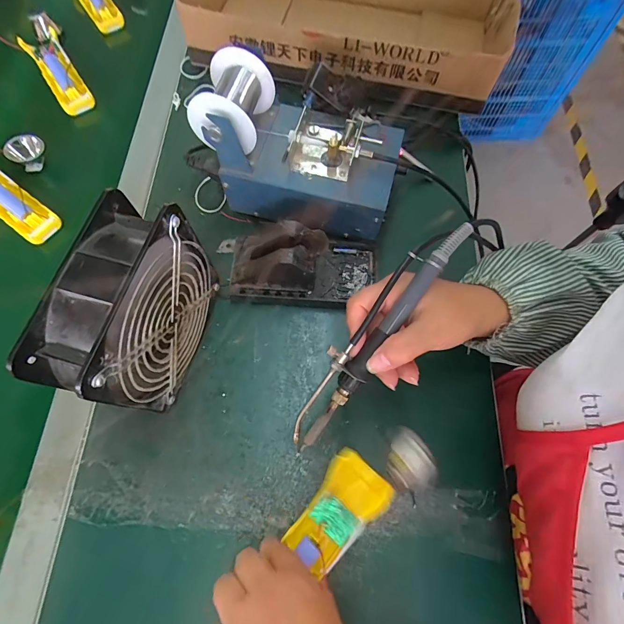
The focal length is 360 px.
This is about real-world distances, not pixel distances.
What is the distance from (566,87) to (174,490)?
5.210 ft

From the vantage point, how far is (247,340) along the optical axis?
1.237 ft

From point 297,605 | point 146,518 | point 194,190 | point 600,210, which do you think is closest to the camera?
point 297,605

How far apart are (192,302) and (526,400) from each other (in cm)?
29.0

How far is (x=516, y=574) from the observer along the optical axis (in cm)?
30.4

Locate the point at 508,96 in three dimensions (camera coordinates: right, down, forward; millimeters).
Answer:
(686, -754, 1243)

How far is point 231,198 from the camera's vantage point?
406 mm

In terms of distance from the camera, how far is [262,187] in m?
0.374

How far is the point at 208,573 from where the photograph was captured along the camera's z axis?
0.301m

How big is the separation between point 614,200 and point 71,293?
87.9 centimetres

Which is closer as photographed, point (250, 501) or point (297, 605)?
point (297, 605)

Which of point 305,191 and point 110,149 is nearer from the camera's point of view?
point 305,191

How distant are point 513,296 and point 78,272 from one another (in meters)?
0.316

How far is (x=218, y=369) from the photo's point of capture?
36.6 centimetres

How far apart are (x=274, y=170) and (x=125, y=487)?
337 mm

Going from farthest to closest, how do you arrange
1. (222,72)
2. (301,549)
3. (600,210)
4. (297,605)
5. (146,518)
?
(600,210) → (222,72) → (146,518) → (301,549) → (297,605)

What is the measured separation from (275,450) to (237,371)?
0.087 metres

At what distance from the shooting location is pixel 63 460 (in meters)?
0.332

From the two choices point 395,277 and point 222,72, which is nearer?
point 395,277

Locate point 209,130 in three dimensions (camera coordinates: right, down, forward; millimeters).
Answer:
(-95, -169, 330)

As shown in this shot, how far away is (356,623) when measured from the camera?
287mm

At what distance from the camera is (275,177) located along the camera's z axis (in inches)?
14.40

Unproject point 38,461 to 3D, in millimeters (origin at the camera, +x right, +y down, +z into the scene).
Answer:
(-255, 139, 331)
